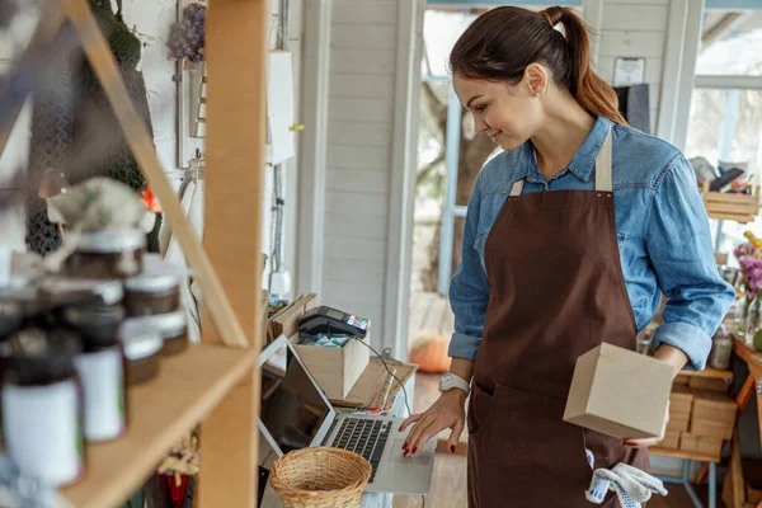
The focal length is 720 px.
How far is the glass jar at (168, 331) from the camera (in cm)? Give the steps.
Edges: (142, 320), (183, 311)
Physical size: about 4.2 cm
Apparent size = sqrt((183 - 142)^2 + (320 - 311)^2) = 42 px
Distance = focal length * physical size / apparent size = 720 * 4.2 / 42 = 72.0 cm
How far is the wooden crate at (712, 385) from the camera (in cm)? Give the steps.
Edges: (688, 382), (728, 385)
Physical size: about 17.9 cm
Apparent size = sqrt((728 - 688)^2 + (385 - 382)^2) = 40 px
Distance = focal length * physical size / apparent size = 720 * 17.9 / 40 = 322.2 cm
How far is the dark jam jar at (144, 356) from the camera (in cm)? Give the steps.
Edges: (134, 319), (145, 382)
Physical size: about 5.7 cm
Apparent size = sqrt((145 - 134)^2 + (382 - 319)^2) = 64 px
Distance = focal length * physical size / apparent size = 720 * 5.7 / 64 = 64.1 cm
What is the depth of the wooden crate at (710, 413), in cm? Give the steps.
Edges: (690, 416), (735, 416)
Physical size: about 19.2 cm
Apparent size = 735 - 690 = 45 px
Distance = focal length * physical size / apparent size = 720 * 19.2 / 45 = 307.2 cm
